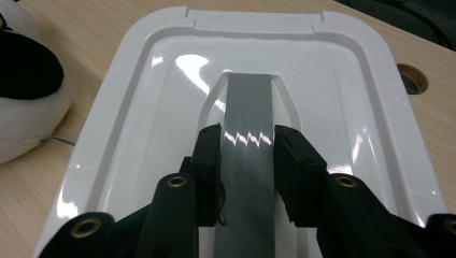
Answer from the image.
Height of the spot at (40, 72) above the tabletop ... 71 millimeters
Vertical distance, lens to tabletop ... 239 millimeters
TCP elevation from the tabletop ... 135 millimeters
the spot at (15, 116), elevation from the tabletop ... 60 millimeters
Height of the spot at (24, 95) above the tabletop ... 69 millimeters
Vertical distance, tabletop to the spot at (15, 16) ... 69 millimeters
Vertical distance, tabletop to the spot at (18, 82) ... 78 millimeters
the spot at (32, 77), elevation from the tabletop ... 72 millimeters
